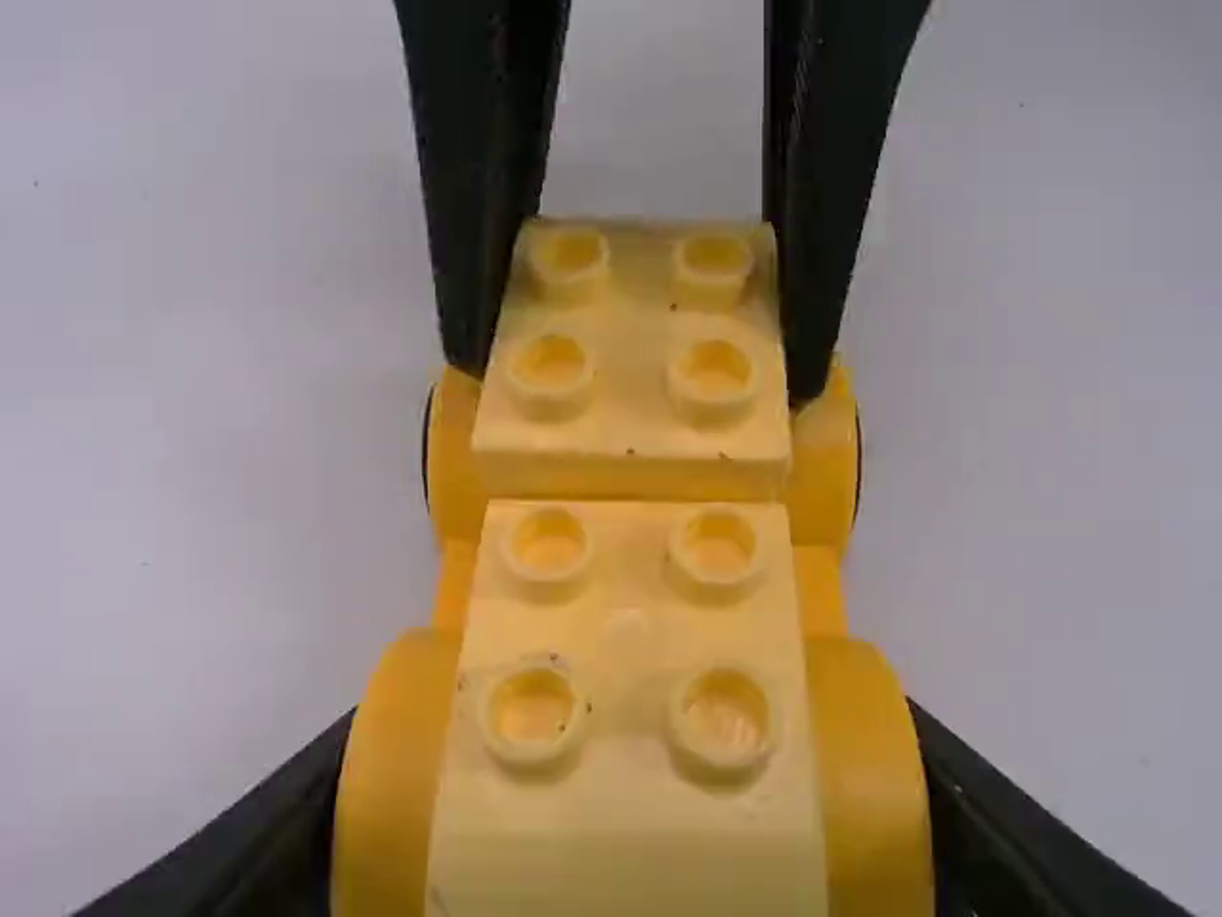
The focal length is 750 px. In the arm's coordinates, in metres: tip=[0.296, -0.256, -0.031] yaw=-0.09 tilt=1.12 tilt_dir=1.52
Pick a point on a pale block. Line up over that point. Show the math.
Pale block: at (631, 363)
Spot straight below the gripper: (631, 736)
Error right in the picture ≈ 0.003 m
Error up in the picture ≈ 0.024 m
Picture right, in the arm's axes = (cos(yaw), sin(yaw)) = (cos(-0.09), sin(-0.09)) = (0.996, -0.090)
Picture up, in the arm's axes = (-sin(yaw), cos(yaw)) = (0.090, 0.996)
Move = error right · picture right + error up · picture up = 0.003 · (0.996, -0.090) + 0.024 · (0.090, 0.996) = (0.005, 0.024) m
Target = tip + move = (0.296, -0.256) + (0.005, 0.024) = (0.301, -0.232) m
Length of the move = √(0.005² + 0.024²) = 0.025 m
Lined up before moving (within 0.02 m)? 0.025 ≥ 0.02, so no
